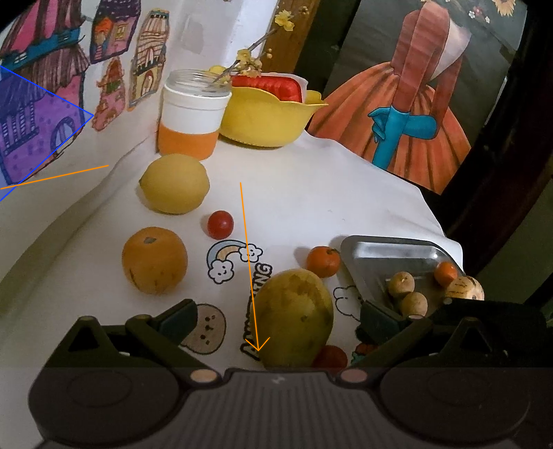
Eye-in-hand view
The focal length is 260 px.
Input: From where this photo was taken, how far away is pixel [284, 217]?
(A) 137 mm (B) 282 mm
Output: B
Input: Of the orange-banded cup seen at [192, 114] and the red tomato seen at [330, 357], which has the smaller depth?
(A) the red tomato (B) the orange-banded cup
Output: A
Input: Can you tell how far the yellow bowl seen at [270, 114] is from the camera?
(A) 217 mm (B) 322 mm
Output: B
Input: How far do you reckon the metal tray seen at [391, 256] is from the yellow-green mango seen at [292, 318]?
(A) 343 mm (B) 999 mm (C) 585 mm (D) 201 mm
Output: D
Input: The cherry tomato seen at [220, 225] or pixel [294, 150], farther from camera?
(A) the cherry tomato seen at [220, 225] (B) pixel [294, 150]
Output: B
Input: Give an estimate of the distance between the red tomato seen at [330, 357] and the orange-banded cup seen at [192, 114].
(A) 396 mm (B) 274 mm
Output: B
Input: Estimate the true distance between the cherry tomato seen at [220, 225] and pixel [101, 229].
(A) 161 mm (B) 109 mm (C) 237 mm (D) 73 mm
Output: B
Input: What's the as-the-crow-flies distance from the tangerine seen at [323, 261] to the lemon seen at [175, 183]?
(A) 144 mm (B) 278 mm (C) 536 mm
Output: A
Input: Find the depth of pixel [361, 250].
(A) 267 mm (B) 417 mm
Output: A
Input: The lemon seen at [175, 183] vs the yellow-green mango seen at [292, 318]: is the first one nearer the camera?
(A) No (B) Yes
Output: A
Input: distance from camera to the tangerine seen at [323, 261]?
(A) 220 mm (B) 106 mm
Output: A
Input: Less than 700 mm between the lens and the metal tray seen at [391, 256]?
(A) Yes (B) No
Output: A
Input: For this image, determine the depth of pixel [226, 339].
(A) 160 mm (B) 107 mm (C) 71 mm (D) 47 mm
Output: A
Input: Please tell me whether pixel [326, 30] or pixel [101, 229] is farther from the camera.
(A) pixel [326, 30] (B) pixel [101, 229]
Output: A
